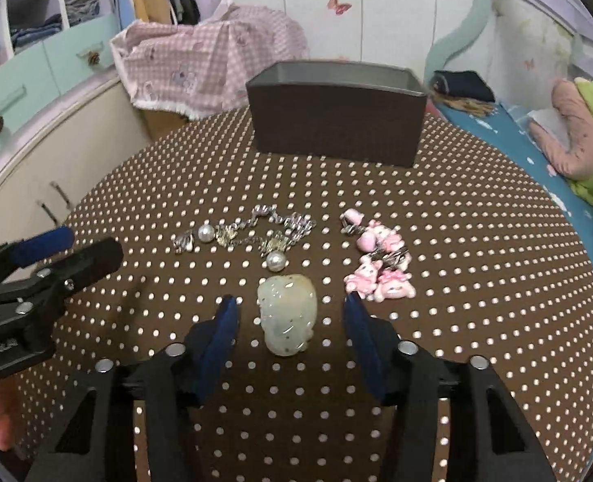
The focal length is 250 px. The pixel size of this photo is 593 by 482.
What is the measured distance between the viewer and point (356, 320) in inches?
3.74

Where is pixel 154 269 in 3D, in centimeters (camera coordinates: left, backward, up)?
(9.6, -15.1, -2.0)

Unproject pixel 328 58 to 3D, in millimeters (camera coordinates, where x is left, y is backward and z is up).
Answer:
(-187, -1128, 1011)

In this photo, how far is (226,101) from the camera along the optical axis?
24.65 inches

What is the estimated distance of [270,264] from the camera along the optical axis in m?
0.140

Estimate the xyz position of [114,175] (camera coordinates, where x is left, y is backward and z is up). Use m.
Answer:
(0.216, -0.236, 0.079)

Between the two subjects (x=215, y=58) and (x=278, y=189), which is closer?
(x=278, y=189)

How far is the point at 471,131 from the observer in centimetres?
81.9

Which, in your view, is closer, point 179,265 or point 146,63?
point 179,265

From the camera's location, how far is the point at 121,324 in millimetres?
126

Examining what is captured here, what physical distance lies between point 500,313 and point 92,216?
1.146 feet

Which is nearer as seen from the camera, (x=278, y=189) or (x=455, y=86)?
(x=278, y=189)

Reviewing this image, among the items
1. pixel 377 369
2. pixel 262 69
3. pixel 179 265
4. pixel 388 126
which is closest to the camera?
pixel 377 369

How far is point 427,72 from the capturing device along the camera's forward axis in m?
1.047

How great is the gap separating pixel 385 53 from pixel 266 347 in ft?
4.958

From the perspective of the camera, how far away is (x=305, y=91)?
16.8 centimetres

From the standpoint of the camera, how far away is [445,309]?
0.395 feet

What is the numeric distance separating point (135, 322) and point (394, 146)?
22.9 centimetres

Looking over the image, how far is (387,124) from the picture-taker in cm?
17.3

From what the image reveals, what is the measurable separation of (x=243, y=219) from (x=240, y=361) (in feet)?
0.315

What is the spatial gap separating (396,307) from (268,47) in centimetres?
93.7

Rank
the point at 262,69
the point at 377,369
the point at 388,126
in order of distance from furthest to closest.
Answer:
the point at 262,69, the point at 388,126, the point at 377,369

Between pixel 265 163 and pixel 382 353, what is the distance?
185mm
